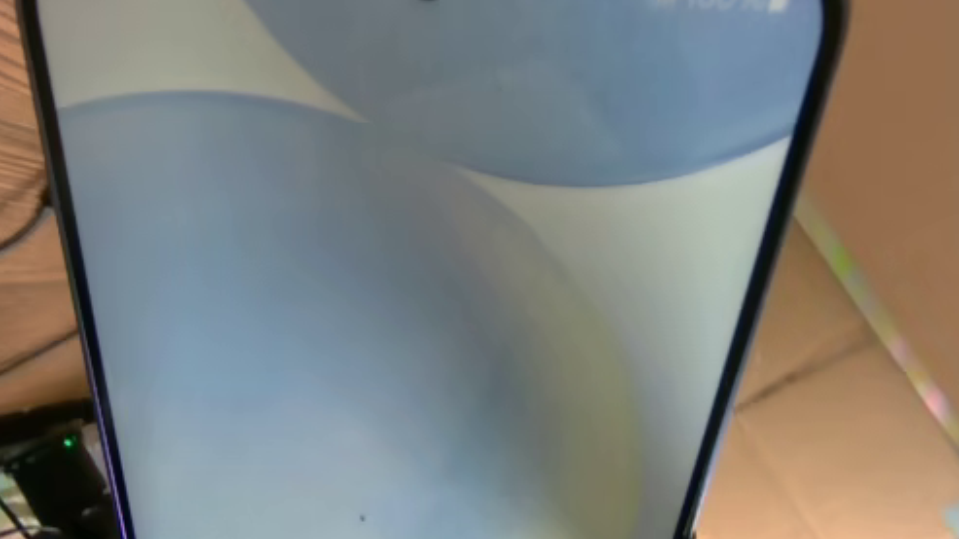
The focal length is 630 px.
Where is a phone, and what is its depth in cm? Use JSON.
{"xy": [423, 203], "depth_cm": 6.6}
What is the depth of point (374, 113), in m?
0.062
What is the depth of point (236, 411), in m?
0.075
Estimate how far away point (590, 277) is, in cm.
6.8
